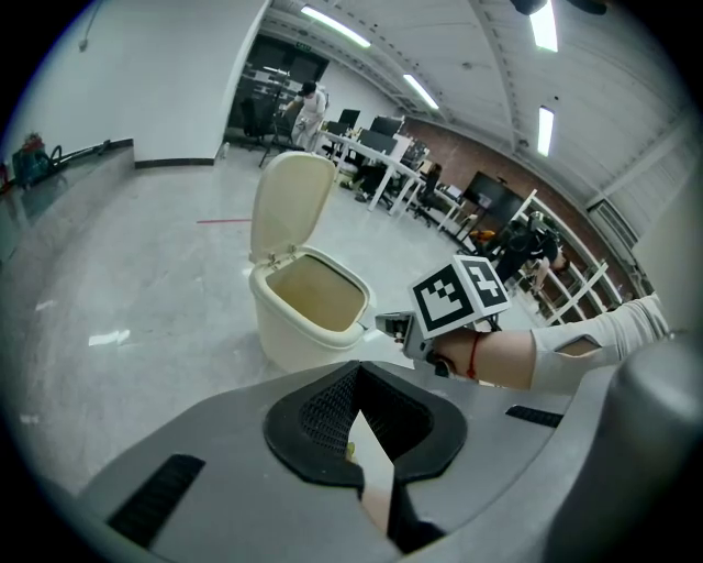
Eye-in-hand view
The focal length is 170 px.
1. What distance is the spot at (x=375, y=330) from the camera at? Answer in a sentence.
The distance from the camera to the spot at (x=375, y=330) is 82.8 centimeters.
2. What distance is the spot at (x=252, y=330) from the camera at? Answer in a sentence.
The distance from the camera to the spot at (x=252, y=330) is 56.7 centimeters.
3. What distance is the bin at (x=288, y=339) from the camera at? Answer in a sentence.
The distance from the camera to the bin at (x=288, y=339) is 33.3 centimeters.
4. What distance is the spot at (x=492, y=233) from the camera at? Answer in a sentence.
The distance from the camera to the spot at (x=492, y=233) is 217.5 centimeters.
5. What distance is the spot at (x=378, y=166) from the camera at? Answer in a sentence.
The distance from the camera to the spot at (x=378, y=166) is 234.8 centimeters.
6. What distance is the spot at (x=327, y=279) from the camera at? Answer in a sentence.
The distance from the camera to the spot at (x=327, y=279) is 46.3 centimeters.
